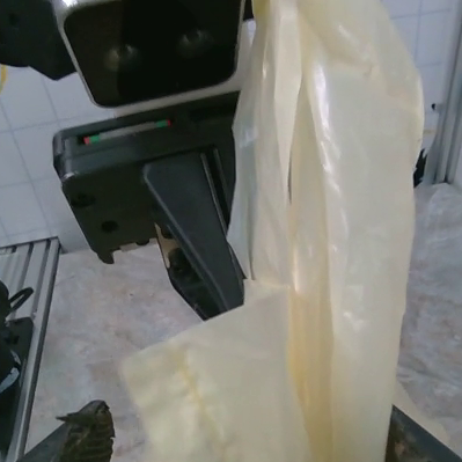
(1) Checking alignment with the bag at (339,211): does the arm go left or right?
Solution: right
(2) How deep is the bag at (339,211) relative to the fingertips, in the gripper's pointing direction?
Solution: Looks like 1.1cm.
